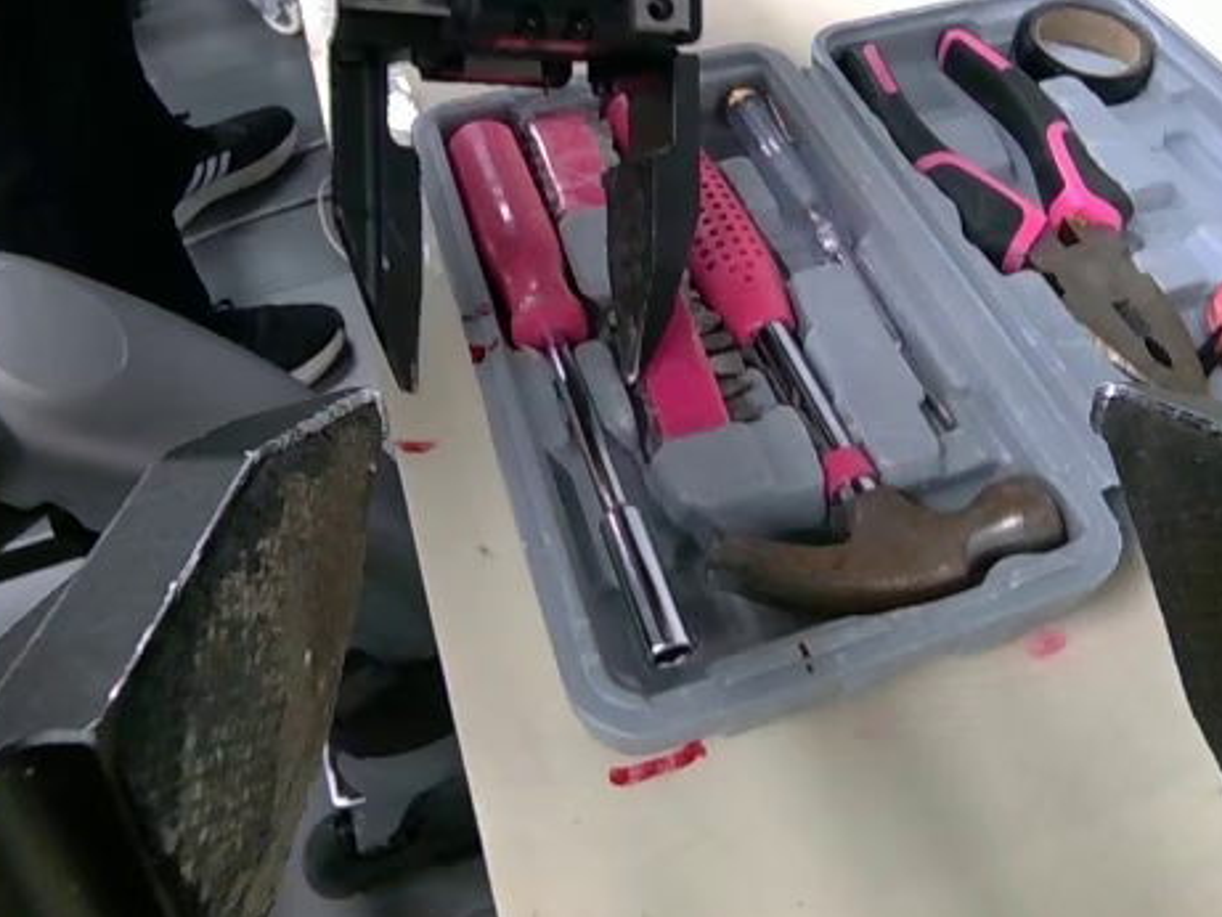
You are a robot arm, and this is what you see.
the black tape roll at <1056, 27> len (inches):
1.7
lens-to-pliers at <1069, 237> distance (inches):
10.9
